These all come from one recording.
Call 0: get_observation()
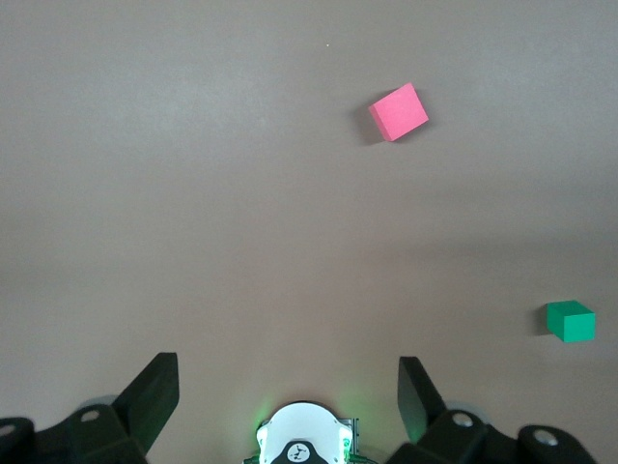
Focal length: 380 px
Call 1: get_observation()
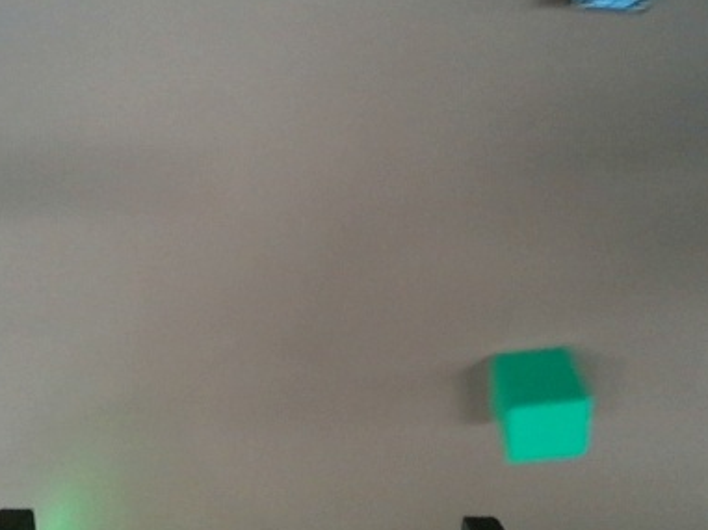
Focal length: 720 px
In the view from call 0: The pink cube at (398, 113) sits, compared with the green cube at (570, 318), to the left in the photo.
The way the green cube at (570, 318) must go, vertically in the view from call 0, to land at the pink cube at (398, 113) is up.
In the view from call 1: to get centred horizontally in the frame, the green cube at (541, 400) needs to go left.
